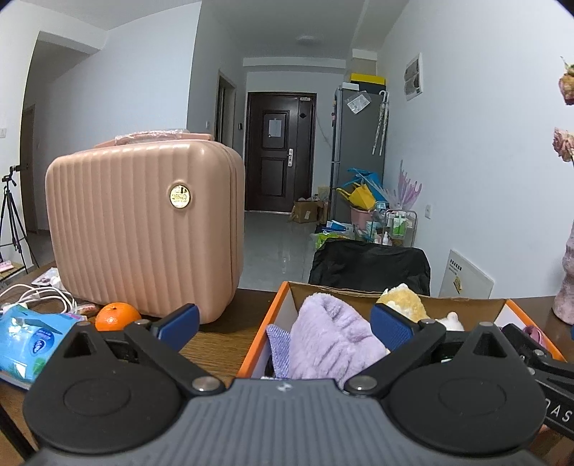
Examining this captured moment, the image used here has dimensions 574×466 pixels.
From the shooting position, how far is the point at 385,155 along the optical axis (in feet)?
8.635

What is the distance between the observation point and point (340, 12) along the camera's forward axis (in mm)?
2054

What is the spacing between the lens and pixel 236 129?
3820mm

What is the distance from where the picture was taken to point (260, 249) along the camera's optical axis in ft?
9.716

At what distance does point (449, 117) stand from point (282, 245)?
2285mm

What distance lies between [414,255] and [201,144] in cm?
98.1

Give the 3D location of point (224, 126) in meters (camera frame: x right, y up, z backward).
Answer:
(-0.879, 1.625, -3.543)

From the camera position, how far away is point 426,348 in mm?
74

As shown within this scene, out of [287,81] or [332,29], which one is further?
[287,81]

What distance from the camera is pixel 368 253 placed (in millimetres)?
1070

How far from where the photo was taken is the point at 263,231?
361.2 cm

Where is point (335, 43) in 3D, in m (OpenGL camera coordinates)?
(0.682, 2.714, -2.925)

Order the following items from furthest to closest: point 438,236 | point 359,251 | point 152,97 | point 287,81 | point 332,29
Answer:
point 287,81 → point 332,29 → point 152,97 → point 438,236 → point 359,251

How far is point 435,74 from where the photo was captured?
51.52 inches

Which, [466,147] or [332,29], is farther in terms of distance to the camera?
[332,29]

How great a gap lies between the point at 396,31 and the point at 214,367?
9.836 feet

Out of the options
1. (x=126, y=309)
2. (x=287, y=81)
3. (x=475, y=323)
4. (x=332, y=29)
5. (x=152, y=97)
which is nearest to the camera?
(x=126, y=309)

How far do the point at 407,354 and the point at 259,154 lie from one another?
4.608m

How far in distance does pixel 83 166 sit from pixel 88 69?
3.410 metres

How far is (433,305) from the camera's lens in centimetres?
29.5

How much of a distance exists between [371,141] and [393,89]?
621 millimetres

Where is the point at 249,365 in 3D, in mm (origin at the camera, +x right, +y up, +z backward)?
(-27, -93, -183)

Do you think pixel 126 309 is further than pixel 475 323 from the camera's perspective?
No
